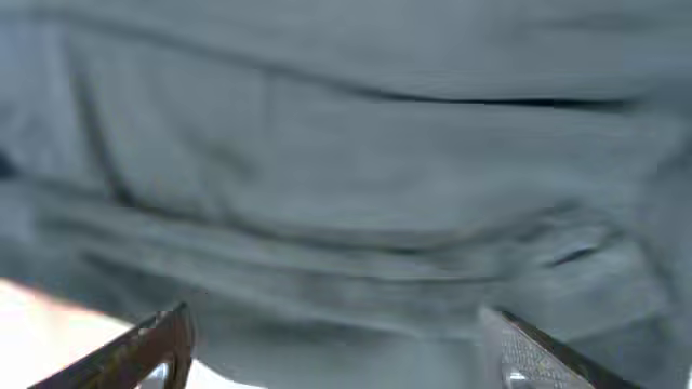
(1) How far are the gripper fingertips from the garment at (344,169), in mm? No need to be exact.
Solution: 112
